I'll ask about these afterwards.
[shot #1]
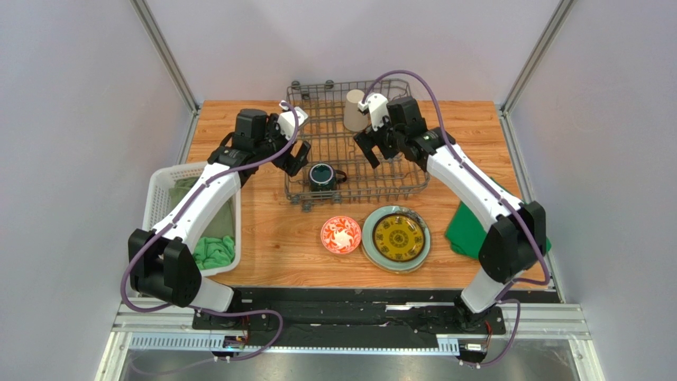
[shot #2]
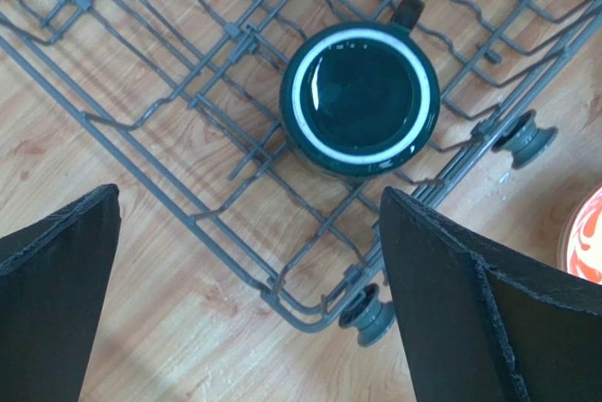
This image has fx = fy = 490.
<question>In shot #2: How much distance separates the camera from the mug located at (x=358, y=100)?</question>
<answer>The camera is 25.2cm from the mug located at (x=358, y=100).</answer>
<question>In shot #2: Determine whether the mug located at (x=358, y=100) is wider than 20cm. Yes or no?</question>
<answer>no</answer>
